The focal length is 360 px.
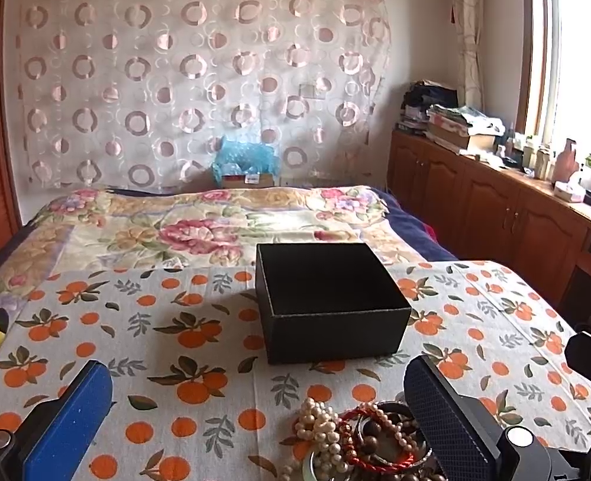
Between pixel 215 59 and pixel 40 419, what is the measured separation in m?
2.130

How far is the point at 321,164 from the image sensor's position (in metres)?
2.263

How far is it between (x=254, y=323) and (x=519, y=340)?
311mm

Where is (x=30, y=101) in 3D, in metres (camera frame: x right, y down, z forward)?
(-1.517, -0.847, 1.600)

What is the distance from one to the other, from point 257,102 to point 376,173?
0.913m

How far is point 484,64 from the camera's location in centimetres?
186.8

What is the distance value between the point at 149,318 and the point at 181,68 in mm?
1881

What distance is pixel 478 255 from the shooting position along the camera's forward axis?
164.6cm

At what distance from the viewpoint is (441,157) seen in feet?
6.171

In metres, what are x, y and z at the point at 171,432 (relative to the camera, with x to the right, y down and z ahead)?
(-0.090, 0.142, 0.232)

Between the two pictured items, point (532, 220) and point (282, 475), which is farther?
point (532, 220)

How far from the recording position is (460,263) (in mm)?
513

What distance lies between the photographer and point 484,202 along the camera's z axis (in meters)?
1.590

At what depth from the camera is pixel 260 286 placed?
13.98 inches

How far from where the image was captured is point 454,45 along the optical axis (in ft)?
6.612

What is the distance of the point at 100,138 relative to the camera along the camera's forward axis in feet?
6.054

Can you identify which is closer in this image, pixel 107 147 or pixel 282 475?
pixel 282 475

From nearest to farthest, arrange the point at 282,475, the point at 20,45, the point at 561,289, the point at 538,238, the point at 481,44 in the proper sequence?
the point at 282,475 → the point at 561,289 → the point at 538,238 → the point at 20,45 → the point at 481,44

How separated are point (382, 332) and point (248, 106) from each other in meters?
1.979

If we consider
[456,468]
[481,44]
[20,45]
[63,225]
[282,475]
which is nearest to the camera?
[456,468]

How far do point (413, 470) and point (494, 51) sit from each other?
234.8 cm

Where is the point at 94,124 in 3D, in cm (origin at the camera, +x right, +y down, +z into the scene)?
(-113.9, -68.9, 180.1)

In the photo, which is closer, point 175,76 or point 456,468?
point 456,468
